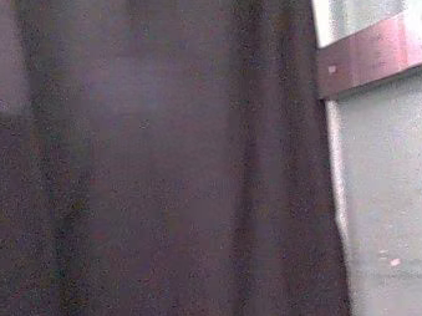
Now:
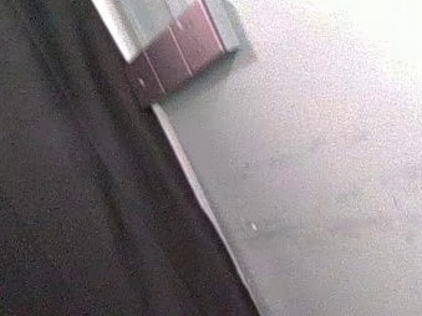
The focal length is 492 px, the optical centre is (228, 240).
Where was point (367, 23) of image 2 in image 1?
out of view
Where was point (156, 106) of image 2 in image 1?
[330, 102]
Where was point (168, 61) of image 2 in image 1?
[377, 52]
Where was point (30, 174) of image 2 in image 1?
[181, 119]
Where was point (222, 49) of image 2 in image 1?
out of view
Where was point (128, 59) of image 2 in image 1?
[325, 42]
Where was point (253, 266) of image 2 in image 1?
[371, 308]
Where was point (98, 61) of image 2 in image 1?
[293, 35]
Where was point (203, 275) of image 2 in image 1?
[313, 297]
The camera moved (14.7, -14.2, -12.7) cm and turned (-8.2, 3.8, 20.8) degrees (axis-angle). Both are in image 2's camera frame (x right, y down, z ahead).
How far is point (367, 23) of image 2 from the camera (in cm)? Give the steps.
Match in image 1: out of view, so can't triangulate
Estimated depth: about 61.6 cm
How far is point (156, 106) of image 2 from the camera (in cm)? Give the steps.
Match in image 1: (330, 102)
Lens distortion: small
Without the rotation = (330, 102) rotated by (8.2, -3.8, -20.8) degrees = (231, 2)
Parallax in y = 2 - 106 = -104 px
Pixels from centre = 2 - 240 = -238 px
Depth = (focal length * move down - pixels from centre * move ahead) / parallax = (492 * (-14.2) - (-238) * (-12.7)) / (-104) = (-6986.4 - 3022.6) / (-104) = -10009 / (-104) = 96.2 cm
